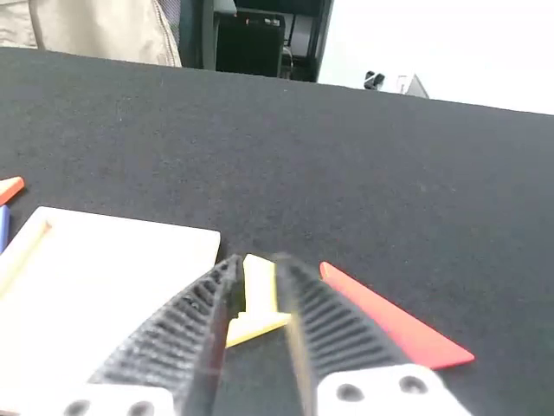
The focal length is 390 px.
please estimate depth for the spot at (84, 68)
The spot at (84, 68) sits about 0.375 metres away.
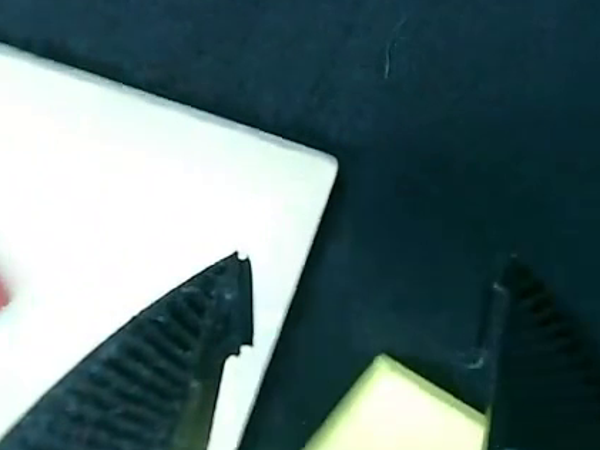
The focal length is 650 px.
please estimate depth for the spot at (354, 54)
The spot at (354, 54) sits about 0.142 metres away.
